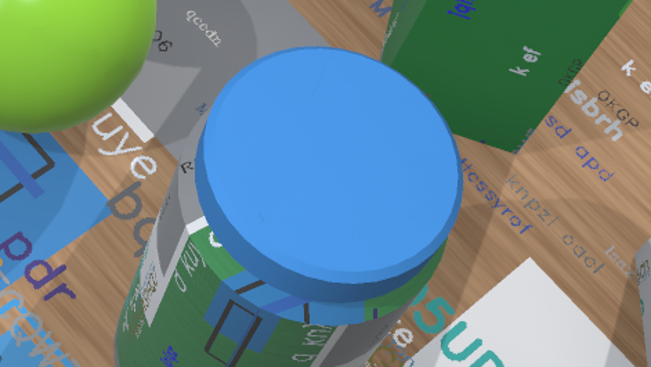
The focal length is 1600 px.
What's the depth of the jar at 285,252 in this frame? Answer: 357 millimeters
If you measured from the camera, would the spot at 331,78 or the spot at 519,129 be closer? Answer: the spot at 331,78
What's the depth to the spot at 188,117? Answer: 521 millimeters
